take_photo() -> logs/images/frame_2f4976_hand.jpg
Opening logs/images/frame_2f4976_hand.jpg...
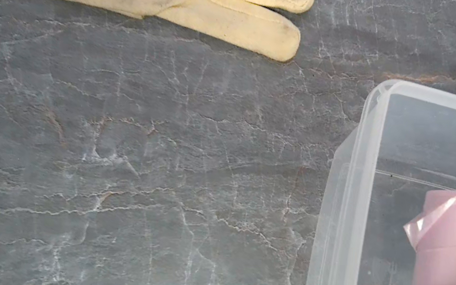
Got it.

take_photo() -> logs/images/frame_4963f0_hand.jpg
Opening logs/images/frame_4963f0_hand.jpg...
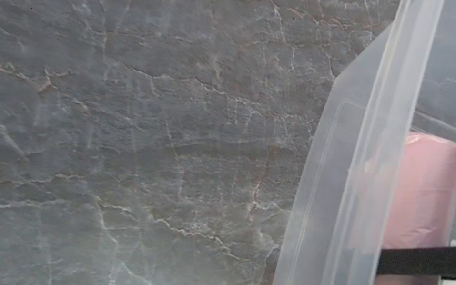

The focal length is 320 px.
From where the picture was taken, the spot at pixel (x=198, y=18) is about one hundred eighty-one millimetres away.
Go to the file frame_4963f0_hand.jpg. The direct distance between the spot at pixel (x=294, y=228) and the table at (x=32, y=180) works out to one hundred twenty-five millimetres.
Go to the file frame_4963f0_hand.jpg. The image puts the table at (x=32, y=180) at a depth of one hundred sixty-two millimetres.
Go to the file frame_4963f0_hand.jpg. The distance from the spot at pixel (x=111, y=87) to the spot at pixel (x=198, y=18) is fifty-five millimetres.
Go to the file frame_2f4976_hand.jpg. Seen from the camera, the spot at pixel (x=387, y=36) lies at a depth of two hundred sixty-seven millimetres.
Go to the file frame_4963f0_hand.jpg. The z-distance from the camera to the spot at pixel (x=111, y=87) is one hundred seventy-one millimetres.
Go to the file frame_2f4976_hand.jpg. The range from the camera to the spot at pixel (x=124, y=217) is two hundred twenty-six millimetres.
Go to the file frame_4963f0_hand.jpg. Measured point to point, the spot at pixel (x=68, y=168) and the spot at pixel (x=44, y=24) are sixty-two millimetres apart.
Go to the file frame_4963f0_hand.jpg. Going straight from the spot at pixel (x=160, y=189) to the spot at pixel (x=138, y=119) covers thirty-four millimetres.
